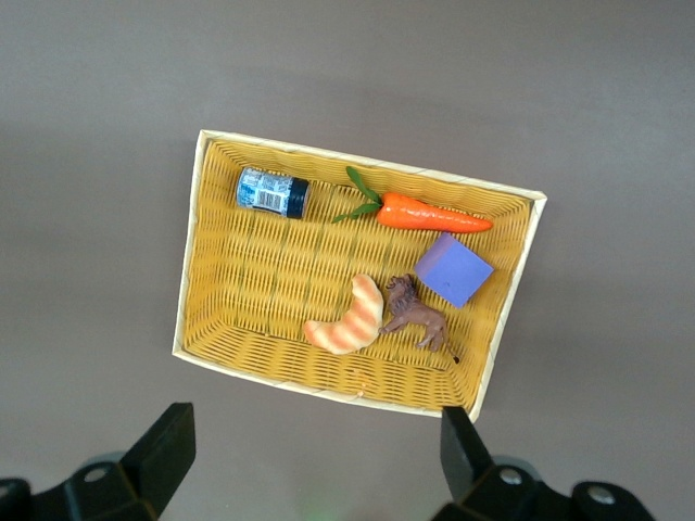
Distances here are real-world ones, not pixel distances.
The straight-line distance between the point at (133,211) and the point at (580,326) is 0.55 meters.
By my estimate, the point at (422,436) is 0.54 meters from the camera.
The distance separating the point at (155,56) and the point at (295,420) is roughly 0.46 meters.
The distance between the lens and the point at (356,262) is 0.49 meters.
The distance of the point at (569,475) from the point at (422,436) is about 0.20 meters.
